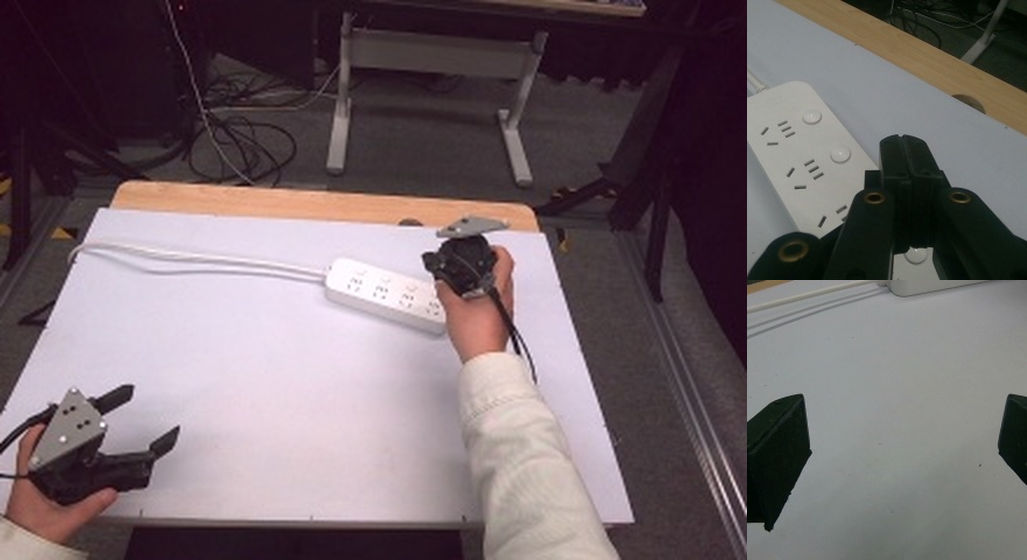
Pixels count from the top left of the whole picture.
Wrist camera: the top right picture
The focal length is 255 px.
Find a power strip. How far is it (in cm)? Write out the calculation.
Position in the image: (795, 145)
Opposite edges: (768, 177), (846, 129)
Size in the image = sqrt((846 - 768)^2 + (177 - 129)^2) = 92 px
Real size: about 6.6 cm
Distance from the camera = focal length * real size / size in the image = 255 * 6.6 / 92 = 18.3 cm
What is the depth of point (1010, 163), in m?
0.239
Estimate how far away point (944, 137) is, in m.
0.248
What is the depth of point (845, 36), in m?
0.346
